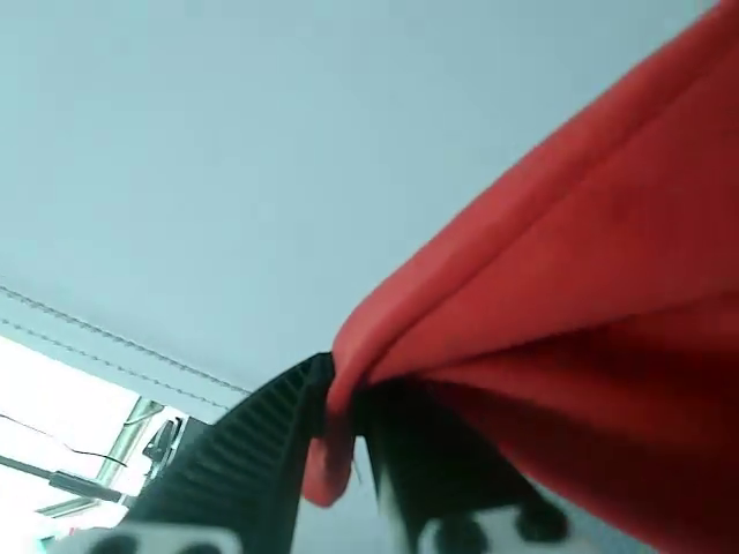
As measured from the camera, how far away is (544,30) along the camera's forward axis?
44.4 centimetres

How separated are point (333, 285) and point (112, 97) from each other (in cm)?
27.6

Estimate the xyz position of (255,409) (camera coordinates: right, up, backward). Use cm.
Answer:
(-2.3, -2.7, -10.8)

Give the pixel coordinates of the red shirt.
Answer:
(554, 300)

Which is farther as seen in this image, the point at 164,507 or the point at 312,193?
the point at 312,193

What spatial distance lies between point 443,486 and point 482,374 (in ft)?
0.144

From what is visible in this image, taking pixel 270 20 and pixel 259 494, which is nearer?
pixel 259 494

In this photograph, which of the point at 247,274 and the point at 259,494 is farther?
the point at 247,274

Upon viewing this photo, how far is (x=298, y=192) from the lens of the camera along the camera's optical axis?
1.698 ft

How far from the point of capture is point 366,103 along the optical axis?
1.560ft

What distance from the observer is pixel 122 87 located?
1.532 ft

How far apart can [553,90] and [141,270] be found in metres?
0.452

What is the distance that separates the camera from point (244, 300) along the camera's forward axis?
58.4 cm

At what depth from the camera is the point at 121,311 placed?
1.942 ft

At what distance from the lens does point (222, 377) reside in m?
0.643

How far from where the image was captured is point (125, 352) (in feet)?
2.005

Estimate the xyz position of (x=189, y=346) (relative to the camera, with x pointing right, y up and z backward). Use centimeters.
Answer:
(-21.0, -8.1, -61.8)

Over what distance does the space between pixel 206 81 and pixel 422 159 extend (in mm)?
208
